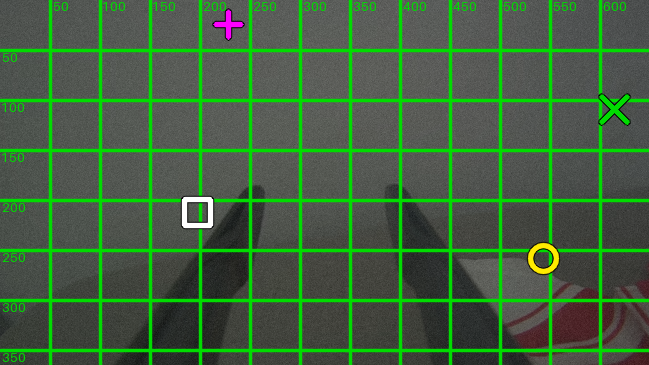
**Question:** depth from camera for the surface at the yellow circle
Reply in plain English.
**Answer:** 351 millimeters or so.

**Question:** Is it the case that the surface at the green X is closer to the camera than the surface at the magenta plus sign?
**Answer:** Nope.

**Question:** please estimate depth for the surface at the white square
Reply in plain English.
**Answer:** About 631 millimeters from the camera.

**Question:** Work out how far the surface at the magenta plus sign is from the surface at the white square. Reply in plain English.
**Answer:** Looks like 364 millimeters.

